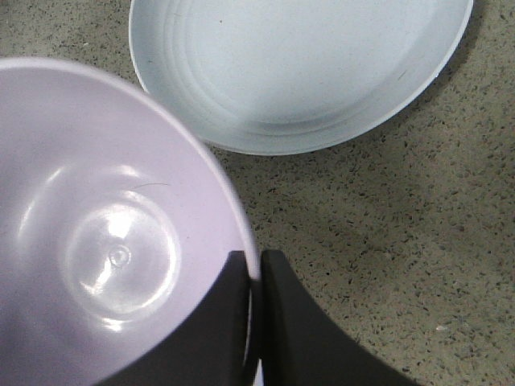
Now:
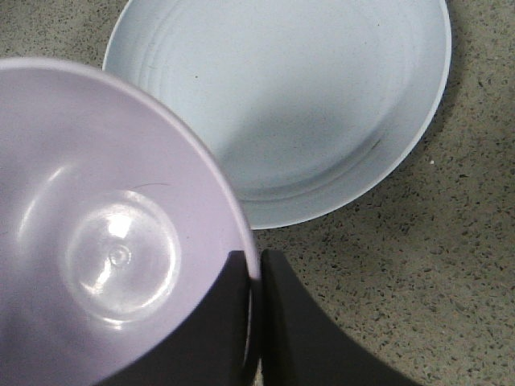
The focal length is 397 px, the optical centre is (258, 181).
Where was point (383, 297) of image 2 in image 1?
[412, 217]
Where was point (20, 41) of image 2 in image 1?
out of view
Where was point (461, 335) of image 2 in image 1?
[490, 248]
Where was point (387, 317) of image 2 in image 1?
[416, 235]
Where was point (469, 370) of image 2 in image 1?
[499, 280]
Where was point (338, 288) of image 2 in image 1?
[367, 211]
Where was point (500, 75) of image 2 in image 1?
out of view
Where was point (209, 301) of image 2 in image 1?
on the gripper
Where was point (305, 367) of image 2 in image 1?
on the gripper
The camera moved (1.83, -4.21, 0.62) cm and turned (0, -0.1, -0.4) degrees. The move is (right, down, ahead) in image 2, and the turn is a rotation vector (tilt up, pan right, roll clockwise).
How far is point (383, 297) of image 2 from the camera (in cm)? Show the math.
Match in image 1: (412, 217)
Lens distortion: small
Without the rotation = (412, 217) rotated by (0, 0.1, 0.4) degrees = (413, 218)
Parallax in y = 218 - 297 = -79 px
Pixels from centre = 218 - 181 = 37 px
Depth = (focal length × move down - pixels from centre × move ahead) / parallax = (397 × (-4.21) - 37 × 0.62) / (-79) = (-1671.37 - 22.94) / (-79) = -1694.31 / (-79) = 21.4 cm
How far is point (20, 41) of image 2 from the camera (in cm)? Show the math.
Match in image 1: out of view, so can't triangulate
Depth ≈ 35.2 cm
